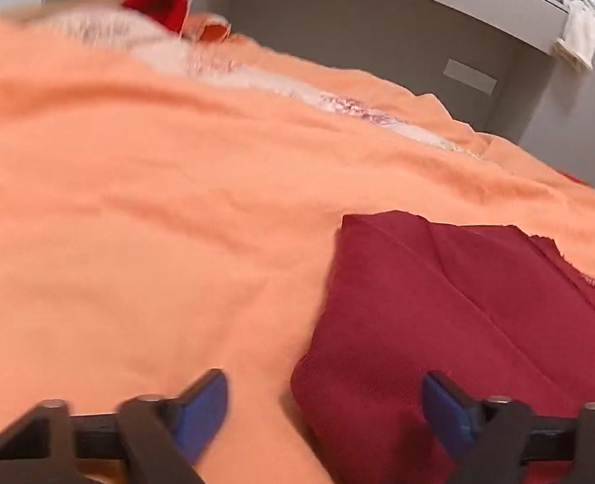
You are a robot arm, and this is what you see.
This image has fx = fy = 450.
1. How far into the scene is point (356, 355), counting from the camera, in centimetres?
17.4
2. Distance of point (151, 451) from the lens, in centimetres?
7.6
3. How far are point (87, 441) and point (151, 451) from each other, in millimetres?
24
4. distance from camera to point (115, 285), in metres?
0.186
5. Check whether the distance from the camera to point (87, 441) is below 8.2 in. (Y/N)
Y
